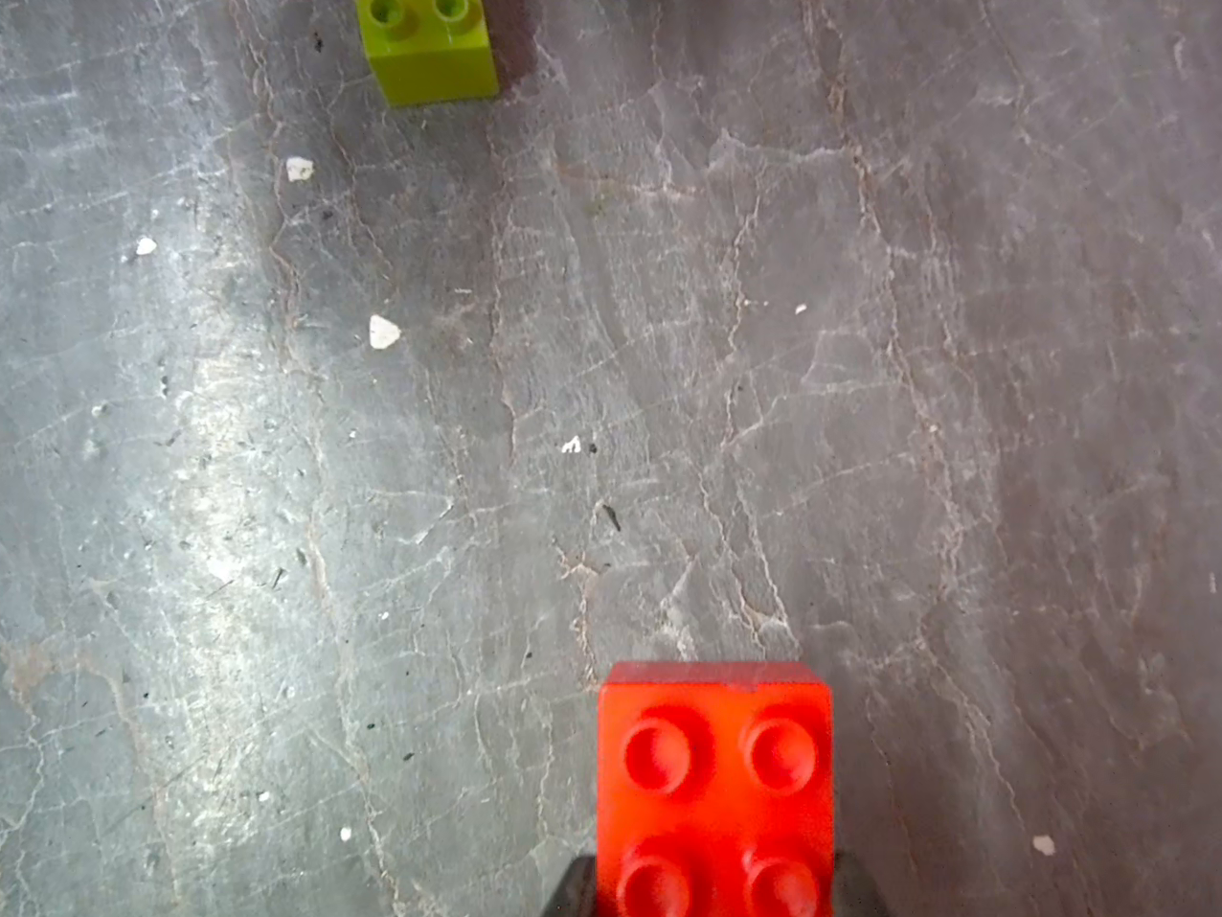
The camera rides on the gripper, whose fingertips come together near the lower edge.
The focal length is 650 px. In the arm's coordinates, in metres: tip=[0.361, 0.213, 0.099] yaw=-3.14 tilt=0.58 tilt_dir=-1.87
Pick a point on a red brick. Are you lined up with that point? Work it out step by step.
Red brick: at (714, 853)
Where the gripper would land: (699, 886)
Error right in the image: about 0.000 m
Error up in the image: about 0.009 m
Image right, in the arm's axes = (cos(yaw), sin(yaw)) = (cos(-3.14), sin(-3.14)) = (-1.000, -0.002)
Image up, in the arm's axes = (-sin(yaw), cos(yaw)) = (0.002, -1.000)
Move = error right * image right + error up * image up = 0.000 * (-1.000, -0.002) + 0.009 * (0.002, -1.000) = (0.000, -0.009) m
Goal = tip + move = (0.361, 0.213) + (0.000, -0.009) = (0.361, 0.204) m
Length of the move = sqrt(0.000^2 + (-0.009)^2) = 0.009 m
Lined up (within 0.02 m)? 0.009 < 0.02, so yes
